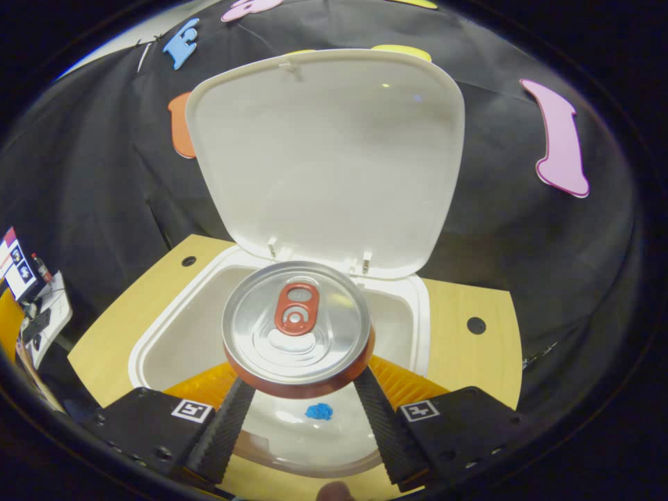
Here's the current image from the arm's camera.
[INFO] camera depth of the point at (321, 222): 17.1 cm
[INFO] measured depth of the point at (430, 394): 7.6 cm
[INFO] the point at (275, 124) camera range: 11.8 cm
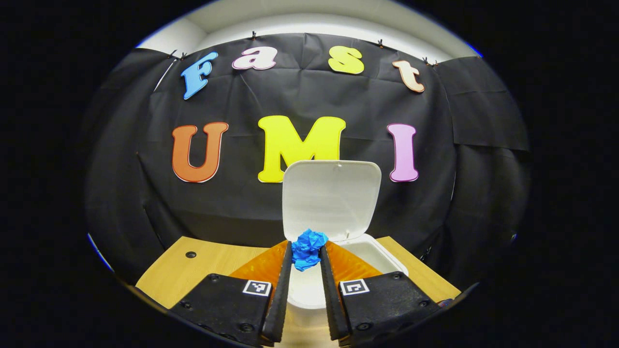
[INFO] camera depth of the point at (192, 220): 54.2 cm
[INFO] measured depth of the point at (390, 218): 61.5 cm
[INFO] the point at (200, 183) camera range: 52.4 cm
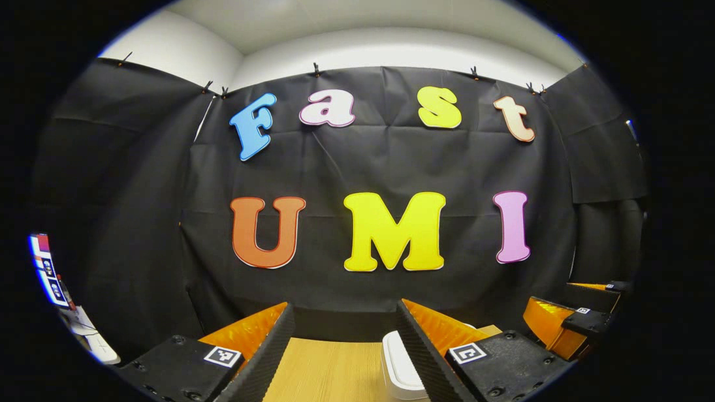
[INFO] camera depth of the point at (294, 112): 76.0 cm
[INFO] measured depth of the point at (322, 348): 54.8 cm
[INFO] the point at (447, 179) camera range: 67.9 cm
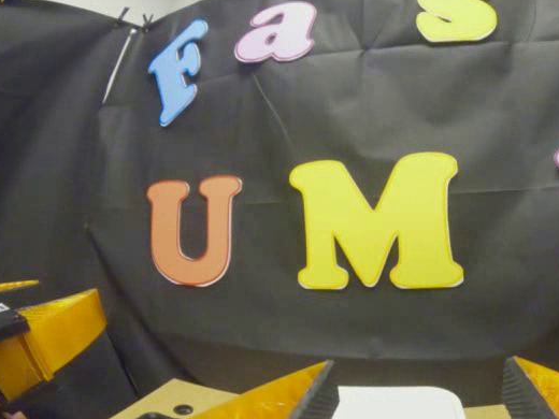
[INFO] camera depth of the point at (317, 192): 71.2 cm
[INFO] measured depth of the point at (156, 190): 93.2 cm
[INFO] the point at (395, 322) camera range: 62.3 cm
